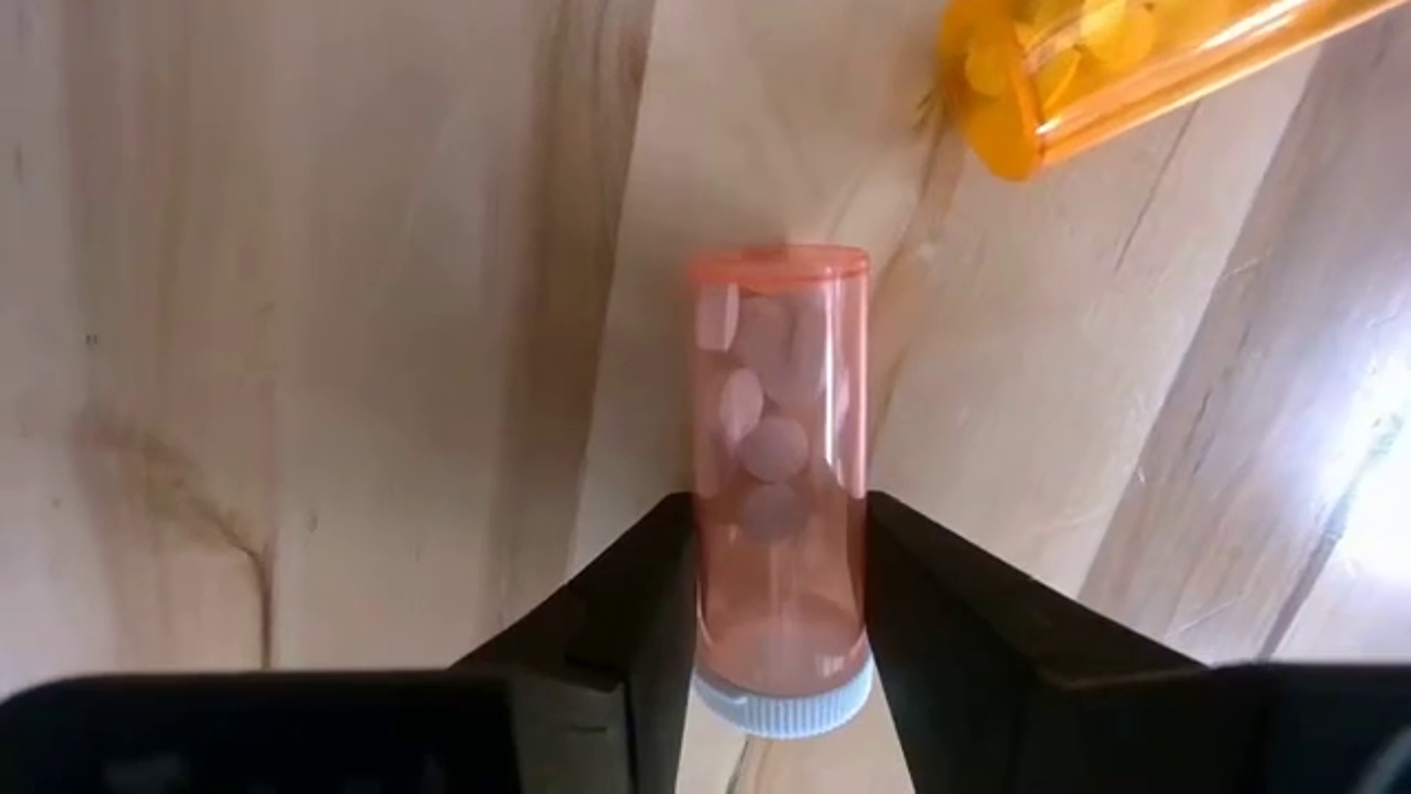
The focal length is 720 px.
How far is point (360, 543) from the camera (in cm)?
10.8
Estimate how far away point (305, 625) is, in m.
0.112
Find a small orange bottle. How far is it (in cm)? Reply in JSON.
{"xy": [1065, 69], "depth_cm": 8.1}
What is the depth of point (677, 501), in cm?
10.1
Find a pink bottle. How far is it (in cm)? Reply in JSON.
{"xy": [781, 296], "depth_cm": 9.0}
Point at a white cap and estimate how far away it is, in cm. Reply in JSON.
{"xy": [772, 717], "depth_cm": 9.7}
